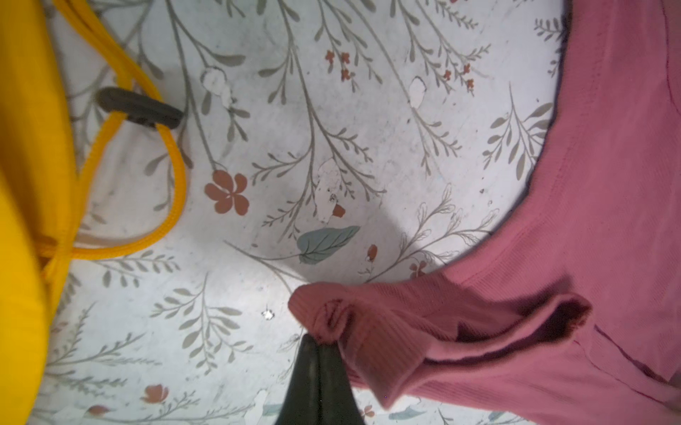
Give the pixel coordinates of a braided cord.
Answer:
(179,186)

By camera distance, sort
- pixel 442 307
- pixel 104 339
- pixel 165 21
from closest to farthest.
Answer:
1. pixel 165 21
2. pixel 104 339
3. pixel 442 307

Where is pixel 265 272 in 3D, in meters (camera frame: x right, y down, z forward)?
(-0.027, 0.028, 0.114)

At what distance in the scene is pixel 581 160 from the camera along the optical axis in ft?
0.45

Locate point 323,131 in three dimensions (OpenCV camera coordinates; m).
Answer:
(0.001, -0.032, 0.102)

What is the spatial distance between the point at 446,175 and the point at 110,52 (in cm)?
14.3

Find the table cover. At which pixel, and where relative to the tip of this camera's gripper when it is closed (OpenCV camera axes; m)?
(367, 121), offset (0.021, -0.088, 0.012)

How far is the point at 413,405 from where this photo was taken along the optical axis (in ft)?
0.56

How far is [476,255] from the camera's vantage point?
142 mm

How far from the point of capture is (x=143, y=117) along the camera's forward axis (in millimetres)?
75

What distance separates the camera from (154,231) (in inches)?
3.76

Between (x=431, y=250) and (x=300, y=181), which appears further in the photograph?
(x=431, y=250)

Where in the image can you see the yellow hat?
[25,185]

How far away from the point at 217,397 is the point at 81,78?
0.480 feet

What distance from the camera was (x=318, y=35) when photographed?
0.302 feet

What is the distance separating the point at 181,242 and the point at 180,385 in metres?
0.07

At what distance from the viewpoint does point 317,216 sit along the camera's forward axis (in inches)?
4.44

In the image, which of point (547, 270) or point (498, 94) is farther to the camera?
point (547, 270)

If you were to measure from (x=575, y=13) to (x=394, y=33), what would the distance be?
0.09m

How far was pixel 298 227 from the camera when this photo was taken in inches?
4.40
